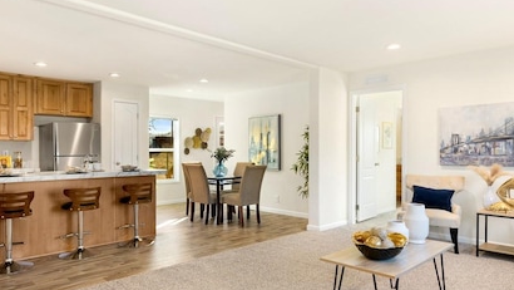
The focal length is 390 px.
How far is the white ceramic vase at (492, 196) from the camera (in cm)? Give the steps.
Opposite edges: (490, 186), (490, 208)
Actual span ~ 24.9 cm
Apparent span = 208 - 186 = 22 px
Depth = focal length * actual span / apparent span = 390 * 24.9 / 22 = 441.4 cm
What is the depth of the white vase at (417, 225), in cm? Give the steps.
Opposite edges: (411, 202), (422, 244)
Actual span ~ 32.2 cm
Apparent span = sqrt((422 - 411)**2 + (244 - 202)**2) = 43 px
Depth = focal length * actual span / apparent span = 390 * 32.2 / 43 = 292.0 cm
